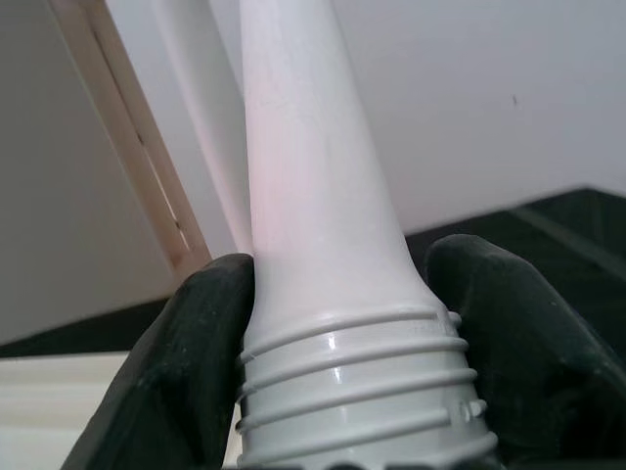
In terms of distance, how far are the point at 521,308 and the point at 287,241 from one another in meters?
0.04

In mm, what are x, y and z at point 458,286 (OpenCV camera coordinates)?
(27, 11, 75)

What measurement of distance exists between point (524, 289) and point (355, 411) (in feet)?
0.11

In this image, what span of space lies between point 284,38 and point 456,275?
0.07 m

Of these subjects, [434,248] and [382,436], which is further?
[434,248]

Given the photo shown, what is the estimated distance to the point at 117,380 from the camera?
0.06m

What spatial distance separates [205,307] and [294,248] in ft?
0.06

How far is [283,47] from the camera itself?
0.09m

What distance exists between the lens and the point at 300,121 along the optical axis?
8.4 centimetres

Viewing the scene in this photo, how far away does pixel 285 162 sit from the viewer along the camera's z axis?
3.22 inches

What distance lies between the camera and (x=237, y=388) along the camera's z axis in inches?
2.77

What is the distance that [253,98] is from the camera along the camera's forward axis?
0.09m

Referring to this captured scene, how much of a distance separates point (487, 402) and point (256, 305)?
0.04 metres

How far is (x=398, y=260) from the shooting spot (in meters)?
0.08

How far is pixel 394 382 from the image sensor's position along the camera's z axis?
5.9 centimetres

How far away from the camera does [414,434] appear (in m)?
0.06

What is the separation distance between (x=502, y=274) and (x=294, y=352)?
37 mm

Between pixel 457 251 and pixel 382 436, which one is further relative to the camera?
pixel 457 251

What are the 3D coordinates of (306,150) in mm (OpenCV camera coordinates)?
(-1, -16, 81)

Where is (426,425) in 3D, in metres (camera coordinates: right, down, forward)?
(0.017, 0.029, 0.058)
